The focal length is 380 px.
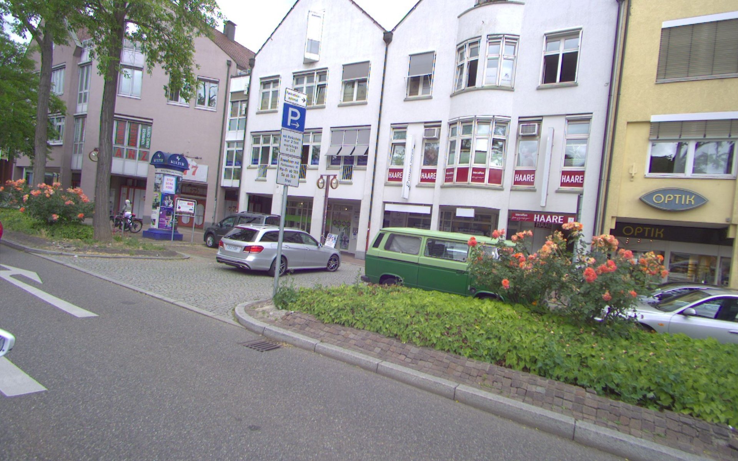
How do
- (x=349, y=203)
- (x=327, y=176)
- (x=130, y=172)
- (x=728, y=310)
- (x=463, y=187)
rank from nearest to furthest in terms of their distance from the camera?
1. (x=728, y=310)
2. (x=463, y=187)
3. (x=327, y=176)
4. (x=349, y=203)
5. (x=130, y=172)

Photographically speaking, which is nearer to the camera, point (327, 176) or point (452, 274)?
point (452, 274)

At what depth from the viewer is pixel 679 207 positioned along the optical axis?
13381 mm

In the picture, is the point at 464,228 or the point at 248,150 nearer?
the point at 464,228

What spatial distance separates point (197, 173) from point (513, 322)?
2719cm

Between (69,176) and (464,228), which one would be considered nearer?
(464,228)

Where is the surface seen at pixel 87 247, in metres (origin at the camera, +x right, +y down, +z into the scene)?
(-8.58, 0.18, 11.49)

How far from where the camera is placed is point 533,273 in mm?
6648

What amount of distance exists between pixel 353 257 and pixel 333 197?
11.4 ft

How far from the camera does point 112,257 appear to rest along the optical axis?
10618 millimetres

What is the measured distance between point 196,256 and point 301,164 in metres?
9.59

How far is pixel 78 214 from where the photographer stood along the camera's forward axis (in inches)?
518

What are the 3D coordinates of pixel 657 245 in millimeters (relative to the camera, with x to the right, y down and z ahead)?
(12077, 198, 15966)

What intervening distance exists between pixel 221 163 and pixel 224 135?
200 cm

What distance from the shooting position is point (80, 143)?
89.8ft

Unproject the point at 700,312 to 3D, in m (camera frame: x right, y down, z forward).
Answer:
(6.89, 1.45, 7.92)

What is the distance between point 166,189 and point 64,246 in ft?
27.6

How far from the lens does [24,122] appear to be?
1664cm

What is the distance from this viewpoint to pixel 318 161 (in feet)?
72.8

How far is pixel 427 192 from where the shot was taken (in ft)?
60.4

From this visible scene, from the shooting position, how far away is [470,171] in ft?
55.6

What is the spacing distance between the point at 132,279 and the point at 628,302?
9.09 meters

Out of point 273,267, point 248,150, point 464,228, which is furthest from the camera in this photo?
point 248,150
